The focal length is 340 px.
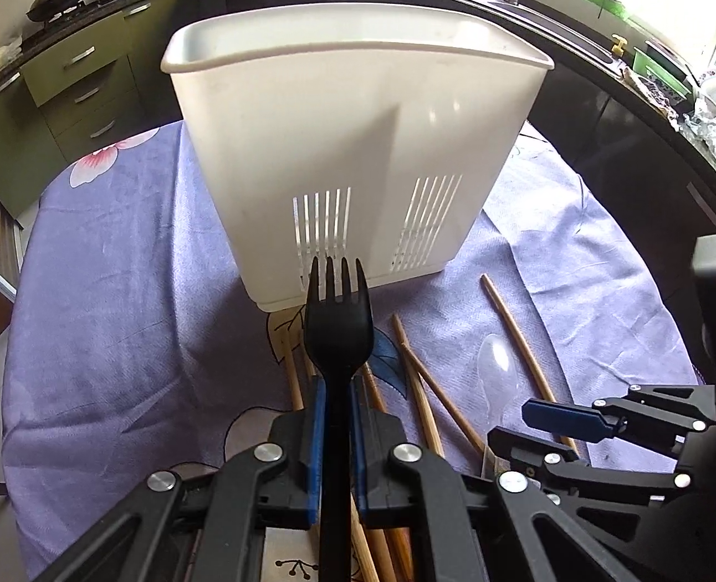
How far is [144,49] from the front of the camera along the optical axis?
3.381ft

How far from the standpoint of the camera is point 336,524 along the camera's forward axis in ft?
0.27

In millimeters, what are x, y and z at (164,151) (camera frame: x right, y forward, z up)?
(-193, 285, 144)

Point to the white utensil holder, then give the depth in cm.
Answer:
(338, 124), 10.3 cm

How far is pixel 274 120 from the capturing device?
94 mm

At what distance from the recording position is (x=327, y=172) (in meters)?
0.12

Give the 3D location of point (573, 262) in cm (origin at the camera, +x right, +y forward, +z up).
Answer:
(18.9, 25.5, 2.6)

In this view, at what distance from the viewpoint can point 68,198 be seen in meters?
0.25

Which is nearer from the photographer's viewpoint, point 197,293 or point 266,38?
point 266,38

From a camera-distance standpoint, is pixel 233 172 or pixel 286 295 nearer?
pixel 233 172

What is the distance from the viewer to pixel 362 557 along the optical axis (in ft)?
0.45

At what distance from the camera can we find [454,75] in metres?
0.10

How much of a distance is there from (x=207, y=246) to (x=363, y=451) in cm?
20.0

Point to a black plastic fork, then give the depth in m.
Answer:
(337, 323), 0.130 m

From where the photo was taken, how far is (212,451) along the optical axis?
16.1cm

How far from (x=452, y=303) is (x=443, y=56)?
0.534ft

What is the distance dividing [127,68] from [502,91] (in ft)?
5.66

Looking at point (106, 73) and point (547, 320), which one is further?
point (106, 73)

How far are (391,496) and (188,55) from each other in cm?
15.4
